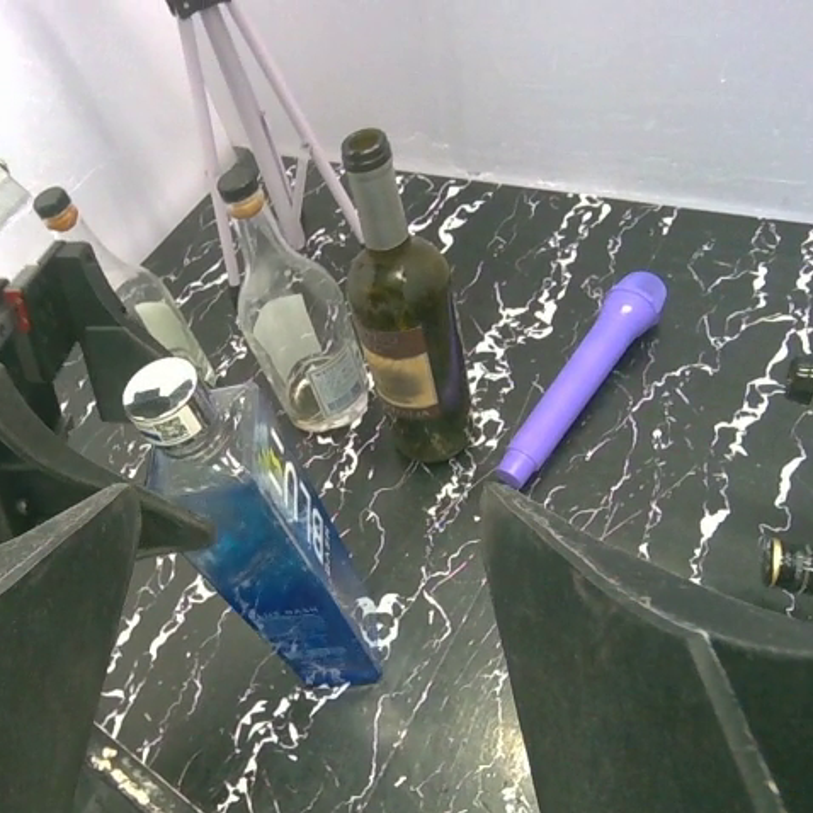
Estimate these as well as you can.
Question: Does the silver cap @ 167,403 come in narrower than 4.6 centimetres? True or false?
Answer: True

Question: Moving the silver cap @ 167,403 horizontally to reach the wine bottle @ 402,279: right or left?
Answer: Right

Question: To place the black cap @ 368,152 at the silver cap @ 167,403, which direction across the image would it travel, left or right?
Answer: Left

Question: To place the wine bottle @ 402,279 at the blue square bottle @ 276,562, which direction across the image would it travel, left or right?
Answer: Left

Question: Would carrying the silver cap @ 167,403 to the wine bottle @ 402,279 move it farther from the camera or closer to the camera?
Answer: Farther

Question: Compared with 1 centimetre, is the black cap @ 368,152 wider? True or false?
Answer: True

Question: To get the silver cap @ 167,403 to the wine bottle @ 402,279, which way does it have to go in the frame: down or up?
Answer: Up

